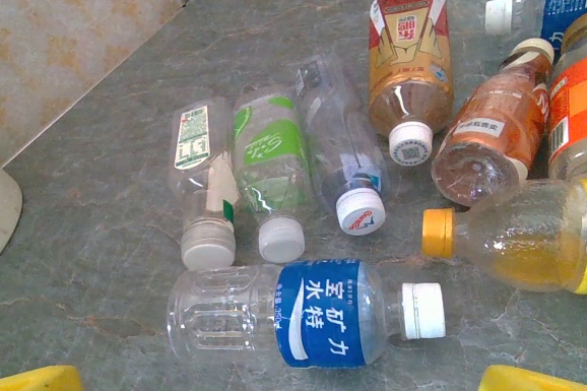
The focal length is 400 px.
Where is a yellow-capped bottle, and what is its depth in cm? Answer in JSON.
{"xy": [531, 234], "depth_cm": 20.7}
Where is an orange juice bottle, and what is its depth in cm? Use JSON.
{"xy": [411, 90], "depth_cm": 29.0}
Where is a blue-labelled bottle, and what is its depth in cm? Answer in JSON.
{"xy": [321, 314], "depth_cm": 20.8}
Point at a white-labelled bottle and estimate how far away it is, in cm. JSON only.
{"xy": [201, 180], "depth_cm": 31.2}
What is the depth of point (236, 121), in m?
0.338
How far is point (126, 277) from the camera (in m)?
0.351
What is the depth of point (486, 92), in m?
0.265
